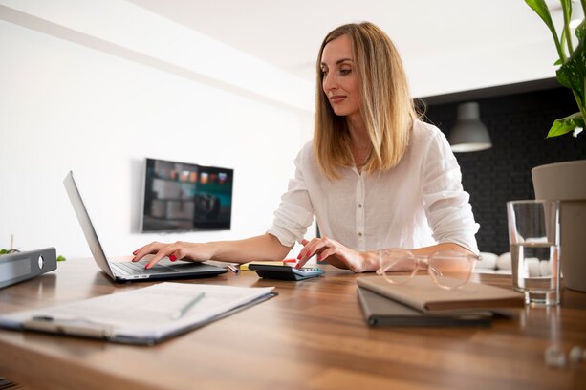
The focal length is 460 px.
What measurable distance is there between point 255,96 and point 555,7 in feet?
10.7

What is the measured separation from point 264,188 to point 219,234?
3.39 feet

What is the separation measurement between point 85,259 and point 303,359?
1378 mm

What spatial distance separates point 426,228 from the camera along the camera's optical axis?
1717mm

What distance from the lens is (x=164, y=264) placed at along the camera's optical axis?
1.21 metres

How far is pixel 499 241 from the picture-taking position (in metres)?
6.20

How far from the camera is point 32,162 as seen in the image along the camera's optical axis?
354 centimetres

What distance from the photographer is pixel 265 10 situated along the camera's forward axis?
14.1ft

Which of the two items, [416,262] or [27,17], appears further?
[27,17]

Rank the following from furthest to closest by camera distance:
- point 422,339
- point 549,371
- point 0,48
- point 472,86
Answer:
point 472,86 > point 0,48 > point 422,339 > point 549,371

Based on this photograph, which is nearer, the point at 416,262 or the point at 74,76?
the point at 416,262

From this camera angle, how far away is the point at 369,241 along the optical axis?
65.5 inches

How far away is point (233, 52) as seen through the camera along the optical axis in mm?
5244

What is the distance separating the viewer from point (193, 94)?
498 centimetres

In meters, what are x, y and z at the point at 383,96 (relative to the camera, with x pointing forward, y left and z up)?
(1.63, -0.32, 0.35)

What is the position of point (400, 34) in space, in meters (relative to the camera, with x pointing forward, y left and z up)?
(4.91, -1.14, 1.70)

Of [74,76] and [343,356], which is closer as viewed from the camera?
[343,356]

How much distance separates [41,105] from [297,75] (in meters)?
3.44

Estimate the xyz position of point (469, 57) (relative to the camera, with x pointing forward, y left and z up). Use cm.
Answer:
(553, -211, 164)

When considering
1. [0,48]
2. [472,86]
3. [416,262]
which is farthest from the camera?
[472,86]

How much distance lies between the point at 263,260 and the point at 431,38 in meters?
4.32

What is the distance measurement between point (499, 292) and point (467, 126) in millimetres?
5555

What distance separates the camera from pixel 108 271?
1.00 m
